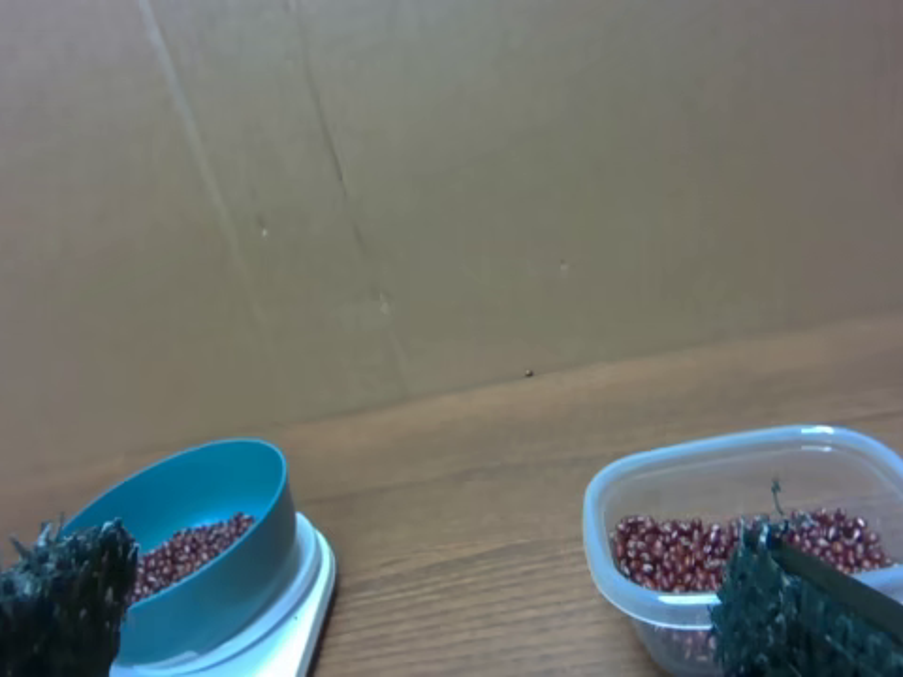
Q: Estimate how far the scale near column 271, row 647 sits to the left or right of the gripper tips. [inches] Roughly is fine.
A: Left by 4 inches
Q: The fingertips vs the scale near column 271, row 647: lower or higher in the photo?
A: Higher
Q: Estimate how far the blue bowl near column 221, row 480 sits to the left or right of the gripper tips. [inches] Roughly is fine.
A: Left by 7 inches
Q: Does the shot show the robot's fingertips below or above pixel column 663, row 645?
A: Above
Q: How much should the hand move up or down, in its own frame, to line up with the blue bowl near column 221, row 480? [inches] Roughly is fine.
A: Down by 9 inches
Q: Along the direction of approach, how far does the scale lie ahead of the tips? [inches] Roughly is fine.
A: About 7 inches
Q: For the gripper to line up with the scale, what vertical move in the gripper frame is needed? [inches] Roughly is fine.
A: Down by 10 inches
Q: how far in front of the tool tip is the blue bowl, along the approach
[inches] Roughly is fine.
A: About 12 inches
